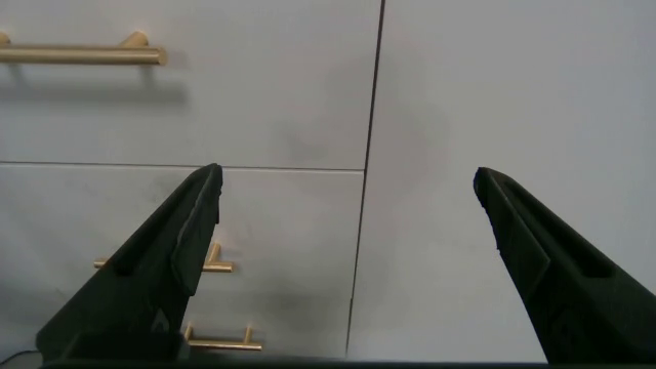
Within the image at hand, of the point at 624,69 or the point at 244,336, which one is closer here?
the point at 624,69

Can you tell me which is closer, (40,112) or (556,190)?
(40,112)

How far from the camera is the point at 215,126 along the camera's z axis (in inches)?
10.08

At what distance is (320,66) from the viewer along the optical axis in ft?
0.722

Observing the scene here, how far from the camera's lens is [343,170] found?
0.952 feet

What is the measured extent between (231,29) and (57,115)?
15.4 centimetres

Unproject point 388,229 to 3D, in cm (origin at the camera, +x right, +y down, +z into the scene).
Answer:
(6.7, 4.8, 35.1)

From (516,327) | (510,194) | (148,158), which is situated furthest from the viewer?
(516,327)

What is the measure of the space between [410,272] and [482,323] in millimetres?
228

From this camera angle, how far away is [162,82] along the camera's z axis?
0.228m

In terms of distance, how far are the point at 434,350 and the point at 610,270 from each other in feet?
2.192

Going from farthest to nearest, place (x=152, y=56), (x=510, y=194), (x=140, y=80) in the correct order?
(x=140, y=80)
(x=152, y=56)
(x=510, y=194)

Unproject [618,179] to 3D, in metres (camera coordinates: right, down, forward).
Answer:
(0.262, -0.003, 0.296)

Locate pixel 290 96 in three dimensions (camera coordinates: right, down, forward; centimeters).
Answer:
(-2.4, -6.1, 23.7)

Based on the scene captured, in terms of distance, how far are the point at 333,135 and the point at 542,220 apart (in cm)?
18.5

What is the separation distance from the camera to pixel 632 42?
8.19 inches

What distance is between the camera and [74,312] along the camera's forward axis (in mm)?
64

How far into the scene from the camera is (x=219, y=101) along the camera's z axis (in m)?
0.240

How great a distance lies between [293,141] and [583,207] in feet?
0.947

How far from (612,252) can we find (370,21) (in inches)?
15.61

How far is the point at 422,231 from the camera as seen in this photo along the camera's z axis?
0.354 m

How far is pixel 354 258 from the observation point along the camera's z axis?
0.395m

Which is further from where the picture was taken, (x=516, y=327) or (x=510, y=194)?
(x=516, y=327)
